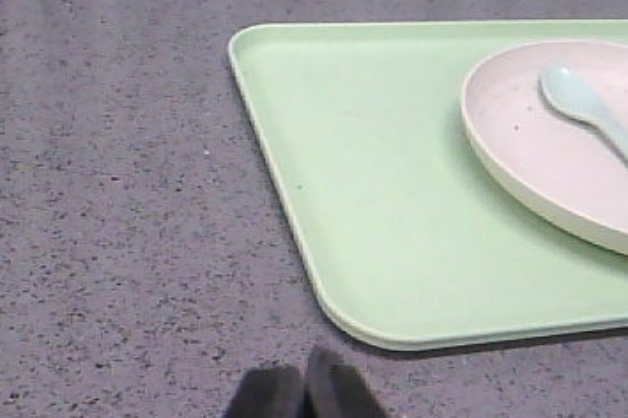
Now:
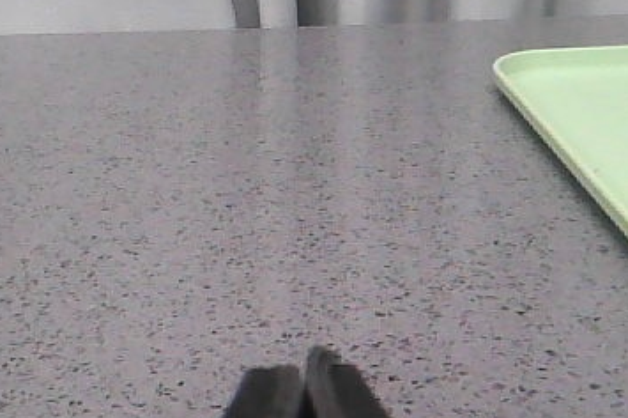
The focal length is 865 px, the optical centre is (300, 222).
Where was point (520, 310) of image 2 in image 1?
[216, 355]
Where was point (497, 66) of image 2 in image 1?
[233, 44]
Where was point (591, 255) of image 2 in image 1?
[281, 288]
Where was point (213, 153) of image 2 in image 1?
out of view
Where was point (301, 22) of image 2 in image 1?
out of view
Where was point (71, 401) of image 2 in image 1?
out of view
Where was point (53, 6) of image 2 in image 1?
out of view
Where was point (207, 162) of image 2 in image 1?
out of view
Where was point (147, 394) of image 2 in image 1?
out of view
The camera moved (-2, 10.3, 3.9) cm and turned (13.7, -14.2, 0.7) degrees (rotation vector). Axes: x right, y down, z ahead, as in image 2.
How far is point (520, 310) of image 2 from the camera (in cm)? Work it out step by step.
Match in image 1: (216, 355)
Lens distortion: small
Without the rotation = (216, 355) rotated by (-13.7, 14.2, -0.7) degrees = (437, 582)
Disparity in y = 582 - 310 = 272 px
Pixels from centre = 582 - 222 = 360 px
Depth = (focal length × move down - pixels from centre × move ahead) / disparity = (865 × 10.3 - 360 × 3.9) / 272 = (8909.5 - 1404) / 272 = 7505.5 / 272 = 27.6 cm
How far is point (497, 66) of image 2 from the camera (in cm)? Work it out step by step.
Match in image 1: (233, 44)
Lens distortion: small
Without the rotation = (233, 44) rotated by (-13.7, 14.2, -0.7) degrees = (448, 253)
Disparity in y = 253 - 66 = 187 px
Pixels from centre = 253 - 222 = 31 px
Depth = (focal length × move down - pixels from centre × move ahead) / disparity = (865 × 10.3 - 31 × 3.9) / 187 = (8909.5 - 120.9) / 187 = 8788.6 / 187 = 47.0 cm
